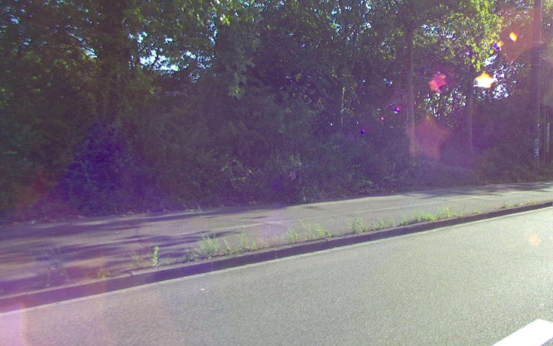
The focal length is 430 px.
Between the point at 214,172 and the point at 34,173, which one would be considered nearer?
the point at 34,173

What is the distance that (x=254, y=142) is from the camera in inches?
447

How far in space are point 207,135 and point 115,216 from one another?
12.4ft

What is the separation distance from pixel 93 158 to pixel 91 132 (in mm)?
569

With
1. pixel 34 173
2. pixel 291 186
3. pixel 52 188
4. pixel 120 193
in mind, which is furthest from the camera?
pixel 291 186

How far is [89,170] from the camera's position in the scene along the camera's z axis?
29.7 ft

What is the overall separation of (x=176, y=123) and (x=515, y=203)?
363 inches

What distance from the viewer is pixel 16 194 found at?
8103 mm

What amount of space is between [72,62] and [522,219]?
10329 mm

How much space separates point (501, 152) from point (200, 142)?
15282mm

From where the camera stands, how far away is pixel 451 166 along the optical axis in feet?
52.1

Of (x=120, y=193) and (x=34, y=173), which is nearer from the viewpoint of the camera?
(x=34, y=173)

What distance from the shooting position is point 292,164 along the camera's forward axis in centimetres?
1109

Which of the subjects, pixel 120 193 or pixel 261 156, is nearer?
pixel 120 193

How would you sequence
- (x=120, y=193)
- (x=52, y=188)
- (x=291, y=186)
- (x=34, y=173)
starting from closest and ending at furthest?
(x=34, y=173)
(x=120, y=193)
(x=52, y=188)
(x=291, y=186)

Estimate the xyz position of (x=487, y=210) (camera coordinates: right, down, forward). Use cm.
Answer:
(502, 88, 982)

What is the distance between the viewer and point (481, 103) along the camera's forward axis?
35.8m

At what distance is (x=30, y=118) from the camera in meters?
8.80

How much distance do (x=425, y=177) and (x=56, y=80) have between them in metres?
12.0

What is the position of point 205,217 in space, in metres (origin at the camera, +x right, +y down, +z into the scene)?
(-1.33, 0.81, 8.39)

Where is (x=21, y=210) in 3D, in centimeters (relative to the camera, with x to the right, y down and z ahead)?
(-441, 62, 805)

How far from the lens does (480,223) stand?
870 cm

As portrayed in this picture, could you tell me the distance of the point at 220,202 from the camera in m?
9.98
